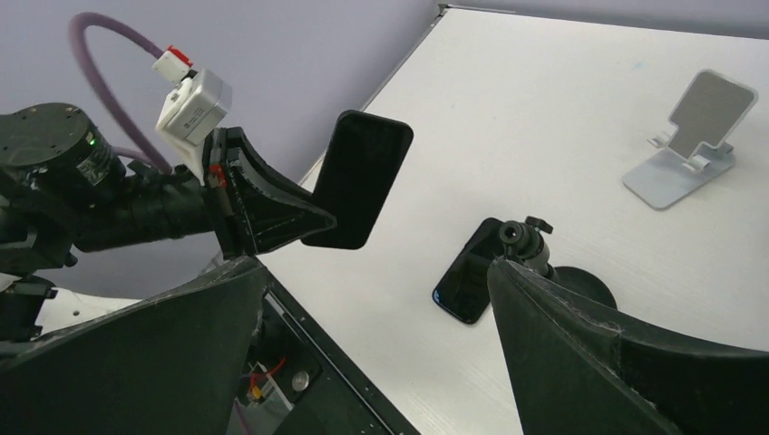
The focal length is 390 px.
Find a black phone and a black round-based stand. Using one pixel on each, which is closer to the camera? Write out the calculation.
Black phone: at (372, 138), depth ≈ 32.9 cm
Black round-based stand: at (578, 280), depth ≈ 47.9 cm
Compare the depths: 32.9 < 47.9
Answer: black phone
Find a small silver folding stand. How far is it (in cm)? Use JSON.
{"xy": [693, 159], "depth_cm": 45.0}
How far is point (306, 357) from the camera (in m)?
0.61
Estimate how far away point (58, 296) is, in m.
0.48
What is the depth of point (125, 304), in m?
0.49
